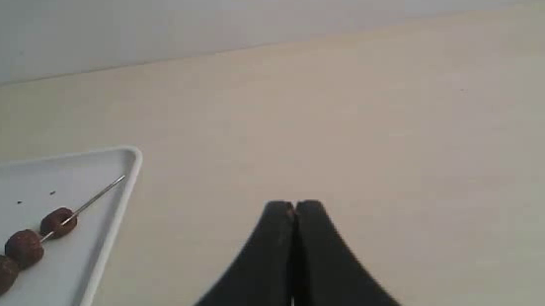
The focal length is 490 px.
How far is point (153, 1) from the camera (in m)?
0.654
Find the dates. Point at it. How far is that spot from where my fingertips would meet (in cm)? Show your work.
Where the fingertips would meet: pixel (290, 230), depth: about 12.0 cm
Dates: pixel (25, 248), depth: about 38.1 cm
Ahead = object depth - fingertip depth = 38.1 - 12.0 = 26.1 cm
Right of the fingertips: about -20.7 cm
Down from the fingertips: about 8.3 cm
Total distance = sqrt(ahead^2 + right^2 + down^2) = sqrt(26.1^2 + (-20.7)^2 + 8.3^2) = 34.3 cm
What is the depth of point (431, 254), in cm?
34.8
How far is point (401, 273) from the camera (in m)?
0.337
